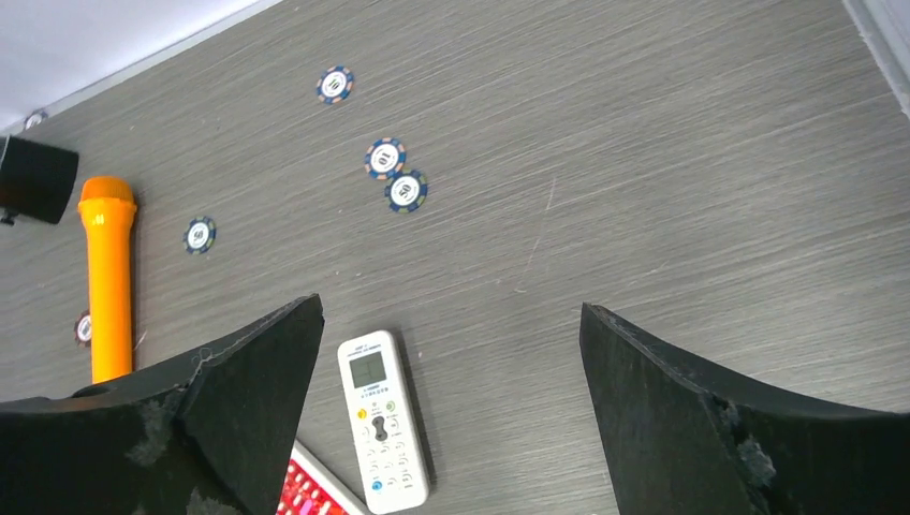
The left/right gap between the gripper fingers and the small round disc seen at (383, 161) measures 65mm to the left.
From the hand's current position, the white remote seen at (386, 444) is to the left.
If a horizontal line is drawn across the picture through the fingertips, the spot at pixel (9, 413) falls below it.
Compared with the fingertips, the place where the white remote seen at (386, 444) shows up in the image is lower.
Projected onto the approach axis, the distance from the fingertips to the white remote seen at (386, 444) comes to 31mm.
